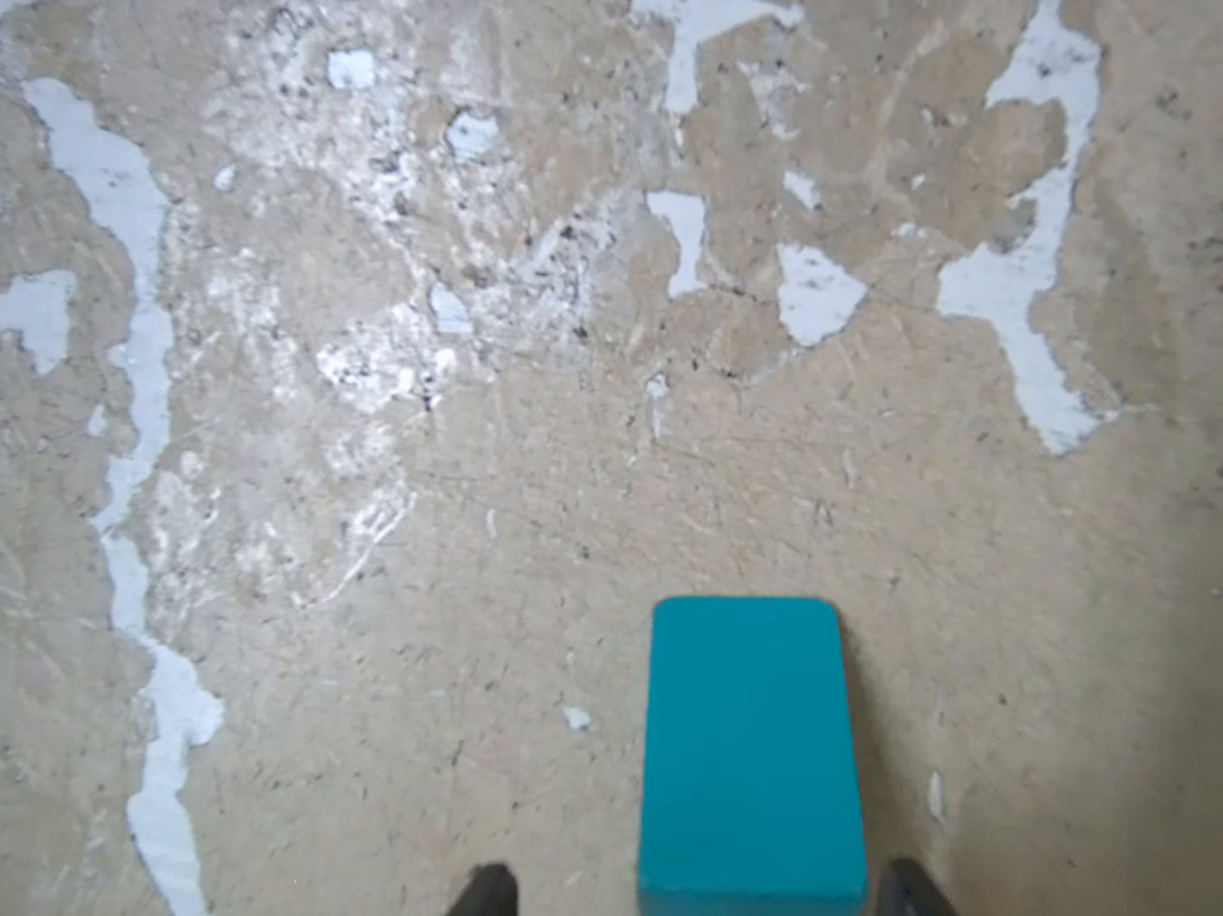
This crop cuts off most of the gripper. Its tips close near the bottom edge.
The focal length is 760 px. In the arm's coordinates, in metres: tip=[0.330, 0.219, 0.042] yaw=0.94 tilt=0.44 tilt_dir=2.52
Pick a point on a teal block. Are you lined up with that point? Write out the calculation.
Teal block: at (750, 867)
Going straight down, the gripper lands at: (685, 886)
Gap right in the picture ≈ 0.009 m
Gap up in the picture ≈ 0.001 m
Picture right, in the arm's axes = (cos(yaw), sin(yaw)) = (cos(0.94), sin(0.94)) = (0.590, 0.808)
Picture up, in the arm's axes = (-sin(yaw), cos(yaw)) = (-0.808, 0.590)
Move = gap right × picture right + gap up × picture up = 0.009 × (0.590, 0.808) + 0.001 × (-0.808, 0.590) = (0.005, 0.008) m
Target = tip + move = (0.330, 0.219) + (0.005, 0.008) = (0.335, 0.227) m
Distance to move = √(0.005² + 0.008²) = 0.009 m
Lined up (within 0.02 m)? 0.009 < 0.02, so yes
